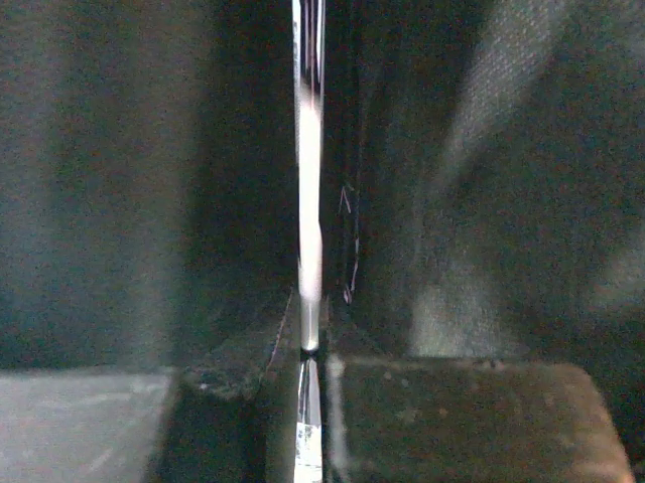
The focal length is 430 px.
What's the distance from my viewpoint to the surface at <464, 416>? [inches]

about 1.2 inches

I need the actual distance from the surface at <609, 24> to the surface at <131, 115>, not the on-screen one. [inches]

about 5.6 inches

For my depth test, please say which of the surface at <166, 423> and the surface at <119, 230> is the farther object.

the surface at <119, 230>

Judging from the image, how far is the surface at <85, 359> from the surface at <464, 416>? [inches]

about 7.1 inches

Which object, the surface at <30, 417> or the surface at <131, 115>, has more distance to the camera?

the surface at <131, 115>

For this image, determine the depth of the surface at <85, 359>. [inches]

about 6.8 inches

I'd like the distance from the camera to the surface at <609, 24>. [inches]

about 3.7 inches

